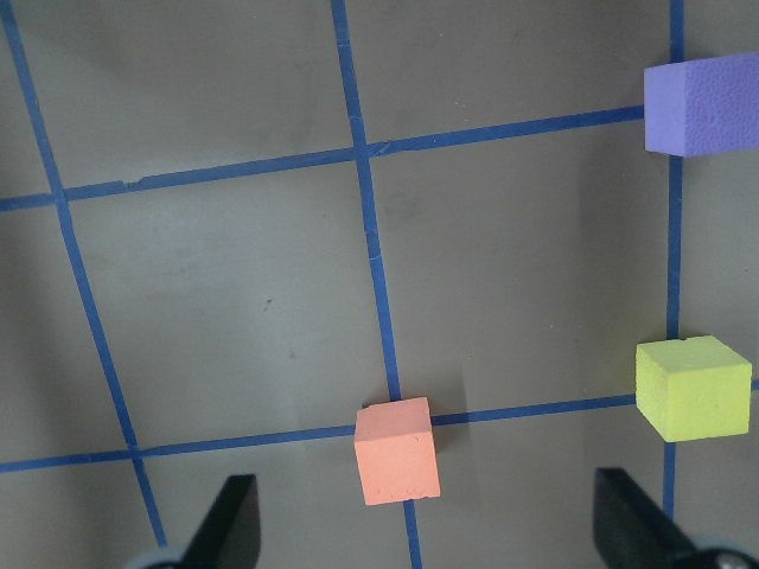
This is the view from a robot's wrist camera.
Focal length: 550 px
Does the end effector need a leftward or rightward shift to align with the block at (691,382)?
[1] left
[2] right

[2]

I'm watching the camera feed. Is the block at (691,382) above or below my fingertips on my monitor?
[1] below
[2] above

[2]

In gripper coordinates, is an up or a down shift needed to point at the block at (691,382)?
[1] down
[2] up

[1]

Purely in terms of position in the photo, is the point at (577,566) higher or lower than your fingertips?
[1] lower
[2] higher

[1]

